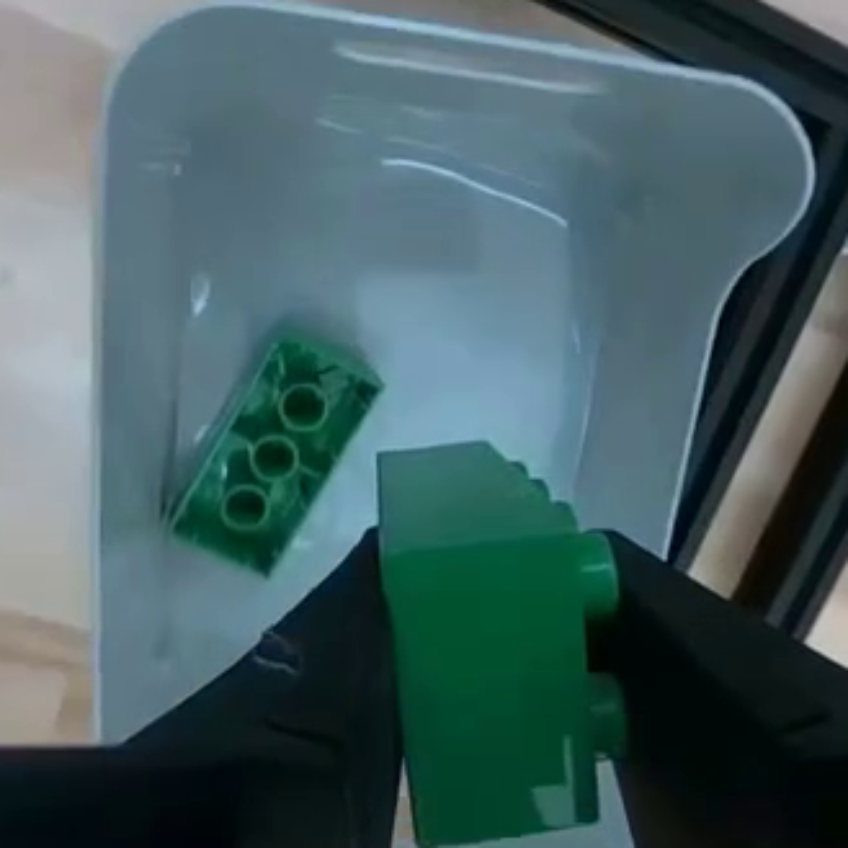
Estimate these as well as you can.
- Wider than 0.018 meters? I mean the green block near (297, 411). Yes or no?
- yes
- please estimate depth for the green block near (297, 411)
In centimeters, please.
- around 22.6 centimeters
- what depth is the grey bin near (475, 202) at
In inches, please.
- around 9.4 inches
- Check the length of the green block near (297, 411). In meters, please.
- around 0.065 meters
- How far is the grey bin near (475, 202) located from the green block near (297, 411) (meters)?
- around 0.078 meters
